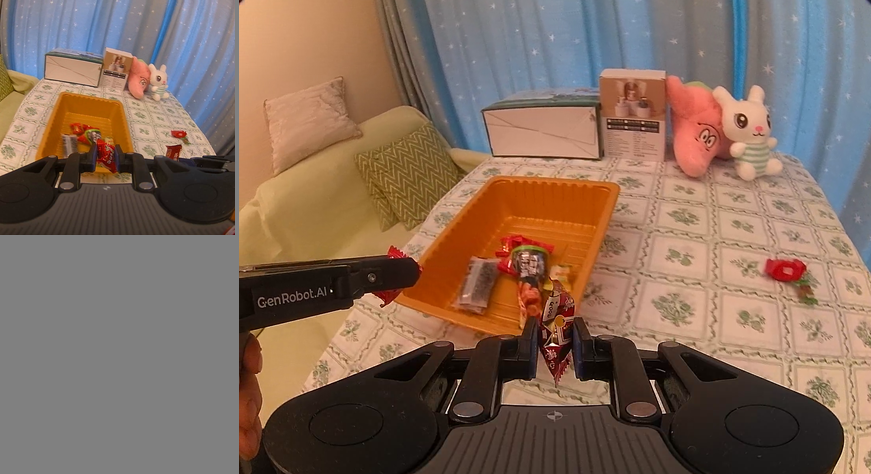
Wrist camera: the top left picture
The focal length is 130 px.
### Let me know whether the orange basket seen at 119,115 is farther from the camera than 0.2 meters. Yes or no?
Yes.

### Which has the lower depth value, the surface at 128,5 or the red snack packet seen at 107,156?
red snack packet seen at 107,156

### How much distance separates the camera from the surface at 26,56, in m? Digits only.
0.906

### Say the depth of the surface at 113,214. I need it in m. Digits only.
0.044

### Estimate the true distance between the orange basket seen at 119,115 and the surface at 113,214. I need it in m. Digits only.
0.389

